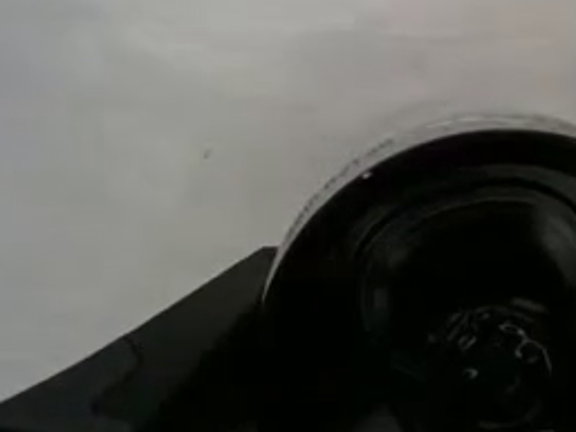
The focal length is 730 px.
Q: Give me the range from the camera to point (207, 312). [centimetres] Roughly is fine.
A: 8
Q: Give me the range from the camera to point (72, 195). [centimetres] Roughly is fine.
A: 24
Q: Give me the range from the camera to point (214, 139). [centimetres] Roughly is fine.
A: 23
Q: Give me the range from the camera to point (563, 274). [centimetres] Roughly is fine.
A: 8
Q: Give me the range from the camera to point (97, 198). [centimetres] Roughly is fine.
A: 24
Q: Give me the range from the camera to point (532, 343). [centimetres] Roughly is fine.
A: 8
